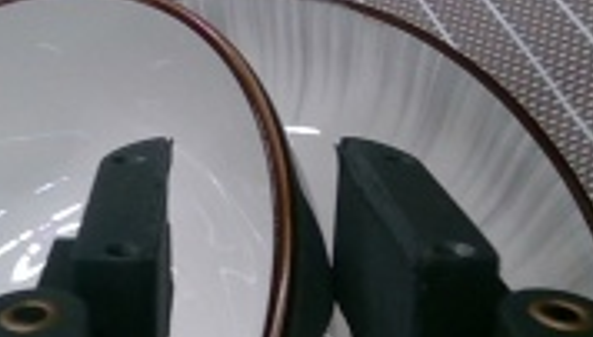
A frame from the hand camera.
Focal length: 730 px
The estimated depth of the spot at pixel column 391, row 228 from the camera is 8 cm.
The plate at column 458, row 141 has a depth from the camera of 15 cm.
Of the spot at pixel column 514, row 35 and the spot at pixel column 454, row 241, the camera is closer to the spot at pixel column 454, row 241.
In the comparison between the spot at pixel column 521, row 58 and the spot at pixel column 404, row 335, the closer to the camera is the spot at pixel column 404, row 335.
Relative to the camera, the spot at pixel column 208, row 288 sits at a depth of 16 cm.
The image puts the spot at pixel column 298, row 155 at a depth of 17 cm.
